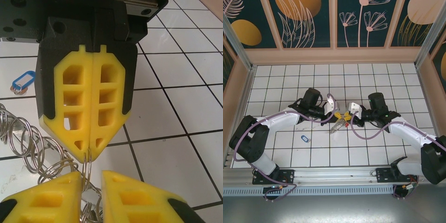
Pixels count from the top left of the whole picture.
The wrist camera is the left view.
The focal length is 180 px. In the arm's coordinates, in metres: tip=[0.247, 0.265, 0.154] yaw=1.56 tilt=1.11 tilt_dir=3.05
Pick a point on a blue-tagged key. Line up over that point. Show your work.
Blue-tagged key: pixel (23, 81)
Where the gripper would land: (72, 219)
Gap right in the picture ≈ -0.091 m
Gap up in the picture ≈ 0.202 m
Picture right, in the arm's axes = (cos(yaw), sin(yaw)) = (cos(1.56), sin(1.56)) = (0.011, 1.000)
Picture up, in the arm's axes = (-sin(yaw), cos(yaw)) = (-1.000, 0.011)
Move = gap right * picture right + gap up * picture up = -0.091 * (0.011, 1.000) + 0.202 * (-1.000, 0.011) = (-0.203, -0.089) m
Target = tip + move = (0.247, 0.265) + (-0.203, -0.089) = (0.044, 0.176) m
Length of the move = sqrt((-0.203)^2 + (-0.089)^2) = 0.222 m
Already lined up (within 0.02 m)? 0.222 >= 0.02, so no
